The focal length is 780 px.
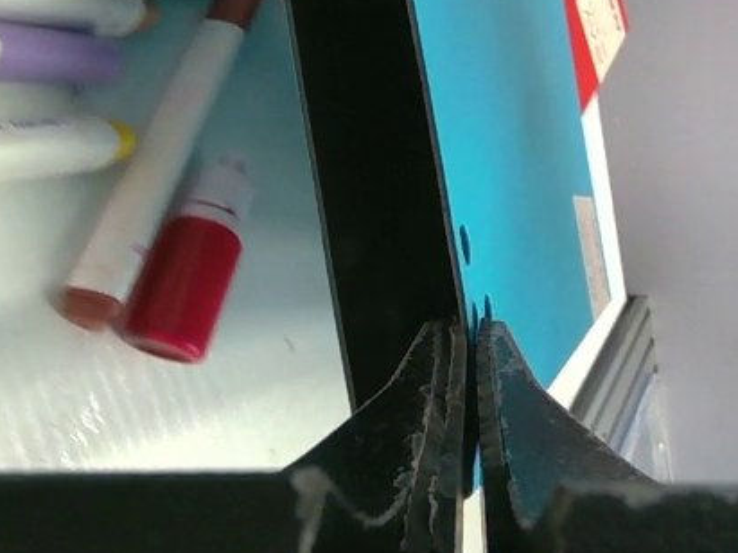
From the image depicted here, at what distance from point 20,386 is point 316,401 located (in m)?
0.107

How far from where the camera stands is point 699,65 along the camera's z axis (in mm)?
578

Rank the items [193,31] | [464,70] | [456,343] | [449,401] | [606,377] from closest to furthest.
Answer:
[449,401]
[456,343]
[464,70]
[193,31]
[606,377]

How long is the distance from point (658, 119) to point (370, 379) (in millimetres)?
548

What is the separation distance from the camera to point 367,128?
0.141 m

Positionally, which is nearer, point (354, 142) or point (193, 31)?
point (354, 142)

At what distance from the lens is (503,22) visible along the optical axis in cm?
20.0

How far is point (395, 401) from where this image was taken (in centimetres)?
10.0

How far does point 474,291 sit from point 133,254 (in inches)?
3.64

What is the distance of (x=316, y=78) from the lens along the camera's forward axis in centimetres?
14.0

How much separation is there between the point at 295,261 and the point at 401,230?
121mm

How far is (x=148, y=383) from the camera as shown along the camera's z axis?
20.9cm

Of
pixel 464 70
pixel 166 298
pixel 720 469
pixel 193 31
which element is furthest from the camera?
pixel 720 469

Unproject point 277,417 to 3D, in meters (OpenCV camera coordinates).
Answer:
(-0.028, 0.044, 0.252)

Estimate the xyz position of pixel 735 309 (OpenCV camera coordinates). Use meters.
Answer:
(0.321, 0.030, 0.649)

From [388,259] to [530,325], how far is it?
51 millimetres

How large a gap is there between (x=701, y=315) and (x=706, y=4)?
10.63 inches

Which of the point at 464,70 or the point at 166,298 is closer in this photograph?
the point at 464,70

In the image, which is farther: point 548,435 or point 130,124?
point 130,124

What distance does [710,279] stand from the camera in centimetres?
64.8

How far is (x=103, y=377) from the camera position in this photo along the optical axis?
19.7 centimetres

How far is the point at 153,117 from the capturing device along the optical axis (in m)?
0.208

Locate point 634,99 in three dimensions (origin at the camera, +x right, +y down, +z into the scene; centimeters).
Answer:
(21.8, -14.5, 61.3)
